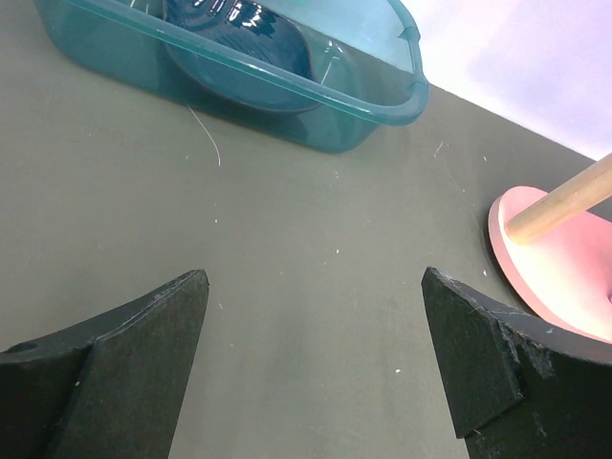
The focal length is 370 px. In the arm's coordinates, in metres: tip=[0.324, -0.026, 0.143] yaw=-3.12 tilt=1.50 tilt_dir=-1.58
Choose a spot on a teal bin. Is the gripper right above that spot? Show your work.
Teal bin: at (274, 78)
Going straight down, the gripper lands at: (238, 362)
Offset right in the picture: about -0.016 m (as if seen from straight overhead; perspective puts the point's pixel right of the landing spot)
Offset up in the picture: about 0.184 m
Picture right, in the arm's axes = (cos(yaw), sin(yaw)) = (cos(-3.12), sin(-3.12)) = (-1.000, -0.022)
Picture up, in the arm's axes = (-sin(yaw), cos(yaw)) = (0.022, -1.000)
Move = offset right * picture right + offset up * picture up = -0.016 * (-1.000, -0.022) + 0.184 * (0.022, -1.000) = (0.020, -0.184) m
Goal = tip + move = (0.324, -0.026) + (0.020, -0.184) = (0.344, -0.210) m
Distance to move = sqrt(0.020^2 + (-0.184)^2) = 0.185 m
Lined up (within 0.02 m)? 0.185 >= 0.02, so no
